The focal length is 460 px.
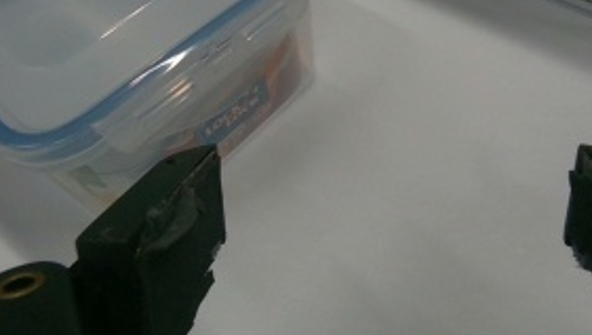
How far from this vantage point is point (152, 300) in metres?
0.072

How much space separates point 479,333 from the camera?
15.2 cm

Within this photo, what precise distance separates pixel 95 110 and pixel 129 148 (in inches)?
0.56

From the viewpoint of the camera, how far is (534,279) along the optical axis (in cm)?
15.8

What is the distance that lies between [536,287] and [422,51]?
4.81 inches

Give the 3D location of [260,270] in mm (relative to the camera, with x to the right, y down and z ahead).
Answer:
(-12, 38, 174)

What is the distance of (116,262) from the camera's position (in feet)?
0.226

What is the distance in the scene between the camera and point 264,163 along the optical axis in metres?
0.198

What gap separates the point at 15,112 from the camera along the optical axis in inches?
5.29

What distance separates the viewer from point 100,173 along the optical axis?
0.477ft

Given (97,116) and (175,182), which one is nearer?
(175,182)

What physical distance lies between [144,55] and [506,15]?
0.183 meters

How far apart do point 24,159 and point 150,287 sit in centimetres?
7.8

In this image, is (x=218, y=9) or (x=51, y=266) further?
(x=218, y=9)

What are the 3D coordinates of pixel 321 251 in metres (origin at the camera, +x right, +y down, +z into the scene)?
(0.010, 0.032, 0.175)

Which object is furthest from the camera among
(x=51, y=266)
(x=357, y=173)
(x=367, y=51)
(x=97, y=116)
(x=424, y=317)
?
(x=367, y=51)

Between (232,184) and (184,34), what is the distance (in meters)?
0.070

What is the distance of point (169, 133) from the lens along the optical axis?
0.502ft

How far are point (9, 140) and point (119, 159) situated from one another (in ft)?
0.089

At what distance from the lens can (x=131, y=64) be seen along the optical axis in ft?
0.458

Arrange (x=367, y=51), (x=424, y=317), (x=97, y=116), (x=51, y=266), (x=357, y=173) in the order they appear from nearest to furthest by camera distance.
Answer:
(x=51, y=266) < (x=97, y=116) < (x=424, y=317) < (x=357, y=173) < (x=367, y=51)

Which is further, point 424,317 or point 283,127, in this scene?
point 283,127

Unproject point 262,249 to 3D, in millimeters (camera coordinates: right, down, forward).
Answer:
(-12, 31, 178)
